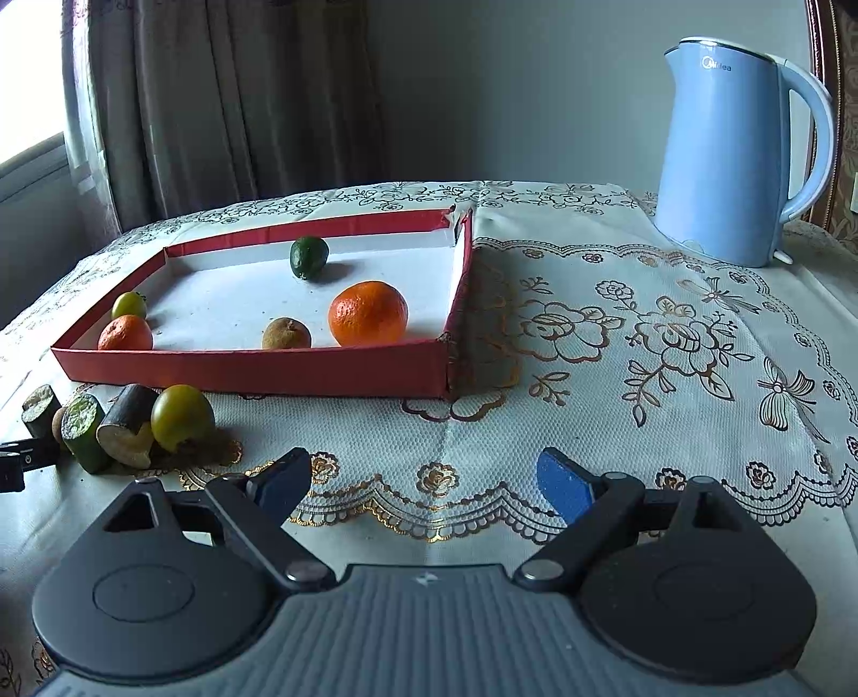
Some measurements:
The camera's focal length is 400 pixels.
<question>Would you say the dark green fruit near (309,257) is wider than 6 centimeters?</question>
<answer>No.</answer>
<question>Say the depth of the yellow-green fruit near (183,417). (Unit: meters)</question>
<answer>That's 0.164 meters.</answer>
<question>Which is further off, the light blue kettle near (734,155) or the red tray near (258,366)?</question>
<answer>The light blue kettle is deeper.</answer>
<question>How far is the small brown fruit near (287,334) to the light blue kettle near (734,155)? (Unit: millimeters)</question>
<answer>Roughly 409 millimeters.</answer>
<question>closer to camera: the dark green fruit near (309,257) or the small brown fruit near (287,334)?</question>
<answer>The small brown fruit is closer to the camera.</answer>
